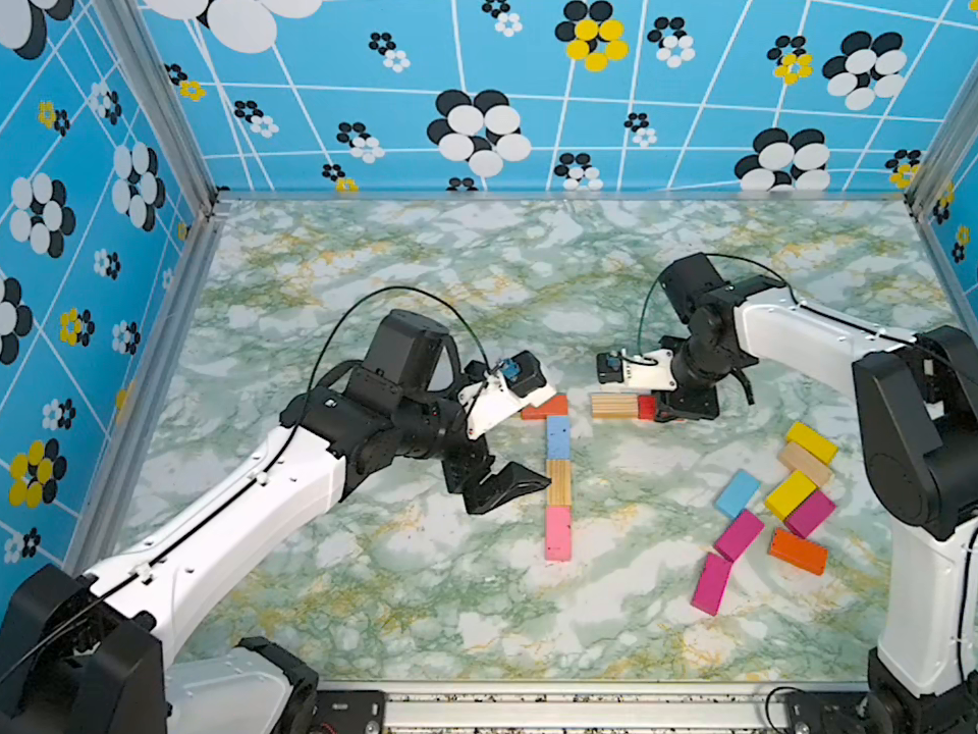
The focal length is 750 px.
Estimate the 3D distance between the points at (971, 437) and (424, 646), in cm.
58.0
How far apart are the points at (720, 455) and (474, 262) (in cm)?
45.1
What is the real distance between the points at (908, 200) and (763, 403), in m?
0.502
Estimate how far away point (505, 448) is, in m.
0.954
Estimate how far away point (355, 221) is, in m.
1.196
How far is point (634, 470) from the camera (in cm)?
93.5
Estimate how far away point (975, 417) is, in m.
0.558
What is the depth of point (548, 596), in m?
0.839
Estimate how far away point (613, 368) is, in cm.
87.8
